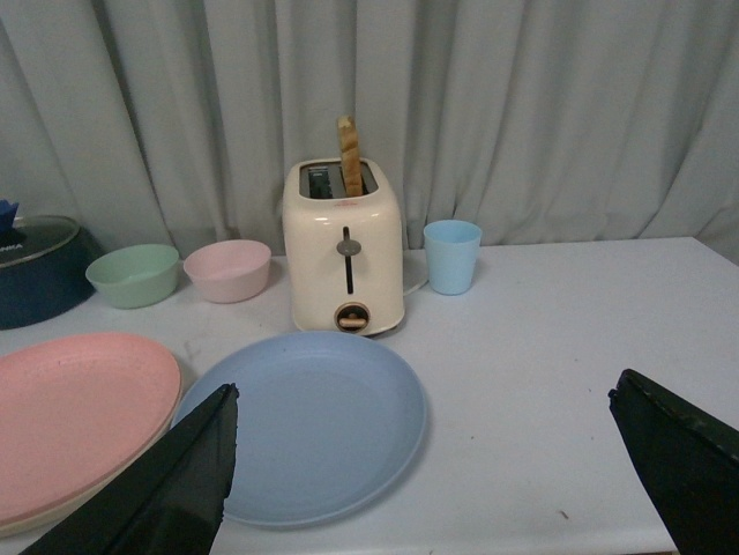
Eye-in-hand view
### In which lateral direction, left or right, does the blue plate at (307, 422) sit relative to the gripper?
left

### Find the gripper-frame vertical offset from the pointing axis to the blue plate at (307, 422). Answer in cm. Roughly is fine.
down 26

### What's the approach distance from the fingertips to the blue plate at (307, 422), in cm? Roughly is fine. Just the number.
23

